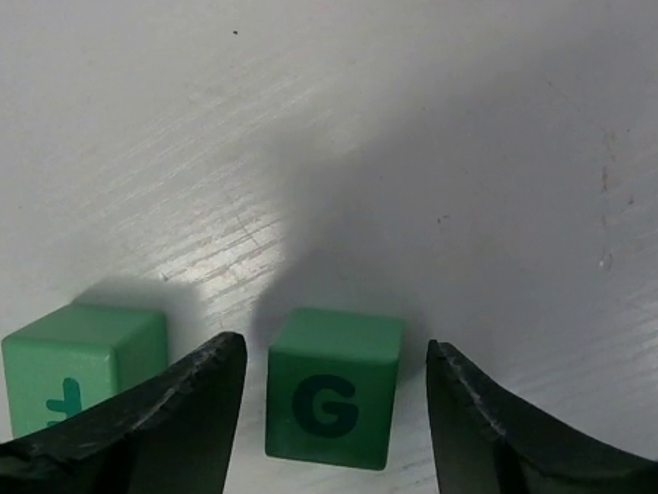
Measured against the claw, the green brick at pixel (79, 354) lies left.
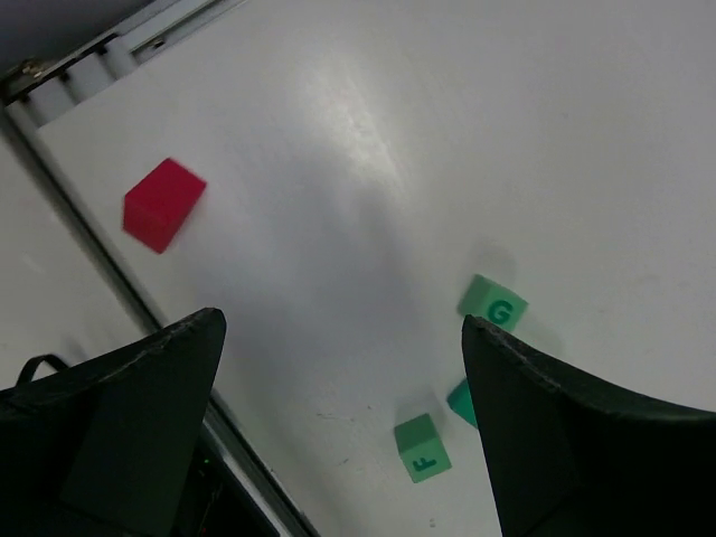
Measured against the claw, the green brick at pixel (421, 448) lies right.
